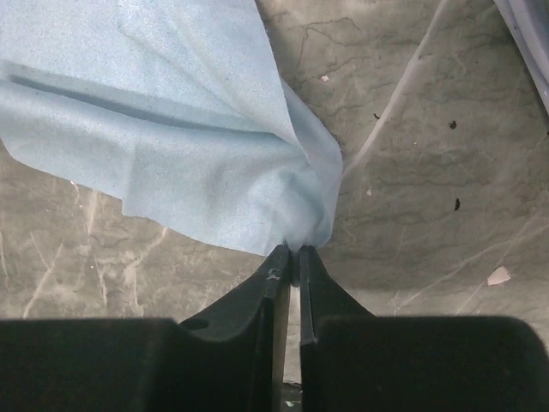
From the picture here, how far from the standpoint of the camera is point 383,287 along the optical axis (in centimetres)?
15.6

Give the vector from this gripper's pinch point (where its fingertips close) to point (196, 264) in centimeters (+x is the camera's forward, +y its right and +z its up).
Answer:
(1.1, -4.0, -0.7)

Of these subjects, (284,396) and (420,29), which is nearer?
(420,29)

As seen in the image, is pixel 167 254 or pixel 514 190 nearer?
pixel 514 190

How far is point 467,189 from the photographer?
0.435 feet

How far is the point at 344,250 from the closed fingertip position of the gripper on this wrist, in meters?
0.021

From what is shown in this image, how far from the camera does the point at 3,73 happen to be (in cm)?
13.2

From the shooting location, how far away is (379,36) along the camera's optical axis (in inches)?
4.47

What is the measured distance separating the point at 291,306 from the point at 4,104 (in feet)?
0.378

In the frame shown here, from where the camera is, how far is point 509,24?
102 millimetres

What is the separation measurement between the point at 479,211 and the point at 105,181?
142mm

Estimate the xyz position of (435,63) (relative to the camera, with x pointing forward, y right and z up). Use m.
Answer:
(0.115, 0.052, 0.046)

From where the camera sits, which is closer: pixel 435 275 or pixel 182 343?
pixel 182 343

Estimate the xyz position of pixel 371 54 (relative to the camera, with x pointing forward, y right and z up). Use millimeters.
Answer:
(116, 31, 48)

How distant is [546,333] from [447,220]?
0.081 m

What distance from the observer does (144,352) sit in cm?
3.3

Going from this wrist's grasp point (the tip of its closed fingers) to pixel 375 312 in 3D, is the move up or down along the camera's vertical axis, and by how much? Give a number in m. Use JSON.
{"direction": "down", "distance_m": 0.029}

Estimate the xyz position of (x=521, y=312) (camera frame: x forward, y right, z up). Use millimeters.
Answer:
(155, 110, -47)

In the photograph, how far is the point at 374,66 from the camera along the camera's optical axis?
11.8 cm

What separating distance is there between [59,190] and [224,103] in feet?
0.247

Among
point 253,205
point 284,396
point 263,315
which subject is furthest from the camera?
point 284,396

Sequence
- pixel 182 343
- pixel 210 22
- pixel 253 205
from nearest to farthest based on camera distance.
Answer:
pixel 182 343
pixel 210 22
pixel 253 205

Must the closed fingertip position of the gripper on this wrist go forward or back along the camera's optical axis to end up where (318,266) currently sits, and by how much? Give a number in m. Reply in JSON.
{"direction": "back", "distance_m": 0.033}

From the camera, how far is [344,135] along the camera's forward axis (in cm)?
12.9

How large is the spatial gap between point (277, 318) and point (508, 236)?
0.339 ft

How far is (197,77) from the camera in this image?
0.122 meters
